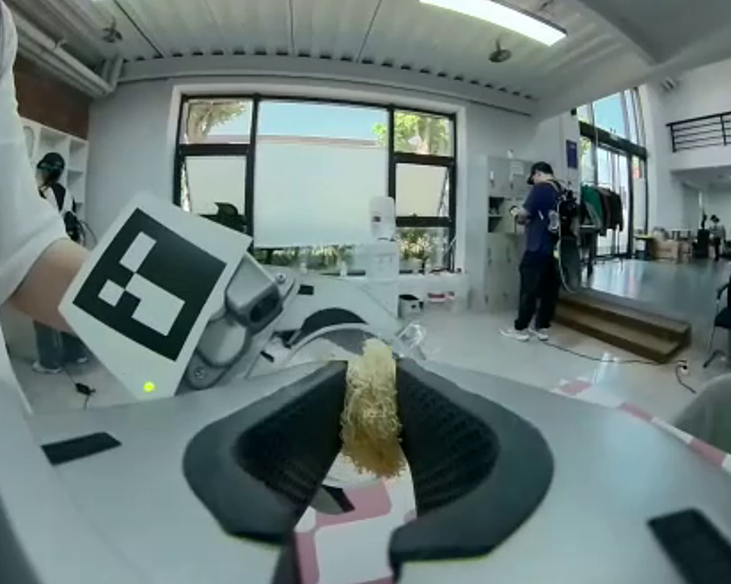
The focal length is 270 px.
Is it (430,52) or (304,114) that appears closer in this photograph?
(430,52)

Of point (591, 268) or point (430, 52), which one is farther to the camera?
point (591, 268)

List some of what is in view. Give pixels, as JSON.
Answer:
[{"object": "loofah scrubber", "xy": [371, 426]}]

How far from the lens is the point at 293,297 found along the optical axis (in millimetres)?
165

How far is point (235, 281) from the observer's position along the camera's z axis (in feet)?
0.414

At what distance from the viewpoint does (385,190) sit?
10.476 feet

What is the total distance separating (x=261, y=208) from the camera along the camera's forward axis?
2961mm

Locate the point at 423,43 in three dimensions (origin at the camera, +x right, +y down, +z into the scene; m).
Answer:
(0.578, -2.428, 1.906)

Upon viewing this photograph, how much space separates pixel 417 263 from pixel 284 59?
2.971 meters

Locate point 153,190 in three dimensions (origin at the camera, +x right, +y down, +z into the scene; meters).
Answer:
(-2.450, -1.028, 2.467)

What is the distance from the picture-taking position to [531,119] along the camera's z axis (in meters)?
2.983

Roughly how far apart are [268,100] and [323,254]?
2043 millimetres

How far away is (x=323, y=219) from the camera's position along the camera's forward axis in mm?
3139

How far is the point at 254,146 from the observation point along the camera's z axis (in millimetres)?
2742

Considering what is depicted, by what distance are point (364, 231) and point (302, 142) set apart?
1.343 m

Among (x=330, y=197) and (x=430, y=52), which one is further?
(x=330, y=197)

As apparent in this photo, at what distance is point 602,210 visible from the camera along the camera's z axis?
3261 mm

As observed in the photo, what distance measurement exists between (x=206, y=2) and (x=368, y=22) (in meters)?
1.443
